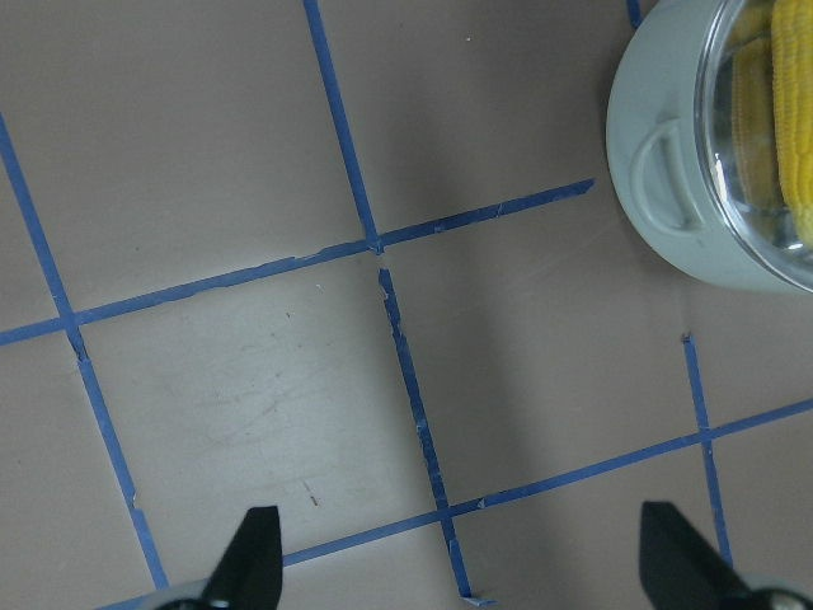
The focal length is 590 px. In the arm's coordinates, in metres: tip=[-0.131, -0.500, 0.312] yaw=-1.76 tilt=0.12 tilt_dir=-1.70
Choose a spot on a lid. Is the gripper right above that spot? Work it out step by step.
Lid: pixel (755, 88)
Spot straight below the gripper: (382, 338)
Error right in the image ≈ 0.279 m
Error up in the image ≈ 0.185 m
Image right, in the arm's axes = (cos(yaw), sin(yaw)) = (cos(-1.76), sin(-1.76)) = (-0.188, -0.982)
Image up, in the arm's axes = (-sin(yaw), cos(yaw)) = (0.982, -0.188)
Move = error right · image right + error up · image up = 0.279 · (-0.188, -0.982) + 0.185 · (0.982, -0.188) = (0.129, -0.309) m
New position = tip + move = (-0.131, -0.500) + (0.129, -0.309) = (-0.002, -0.809) m
Length of the move = √(0.129² + (-0.309)²) = 0.335 m
Lined up (within 0.02 m)? 0.335 ≥ 0.02, so no
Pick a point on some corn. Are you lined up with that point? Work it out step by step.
Corn: pixel (792, 26)
Spot straight below the gripper: (382, 338)
Error right in the image ≈ 0.274 m
Error up in the image ≈ 0.214 m
Image right, in the arm's axes = (cos(yaw), sin(yaw)) = (cos(-1.76), sin(-1.76)) = (-0.188, -0.982)
Image up, in the arm's axes = (-sin(yaw), cos(yaw)) = (0.982, -0.188)
Move = error right · image right + error up · image up = 0.274 · (-0.188, -0.982) + 0.214 · (0.982, -0.188) = (0.159, -0.309) m
New position = tip + move = (-0.131, -0.500) + (0.159, -0.309) = (0.028, -0.809) m
Length of the move = √(0.159² + (-0.309)²) = 0.348 m
Lined up (within 0.02 m)? 0.348 ≥ 0.02, so no
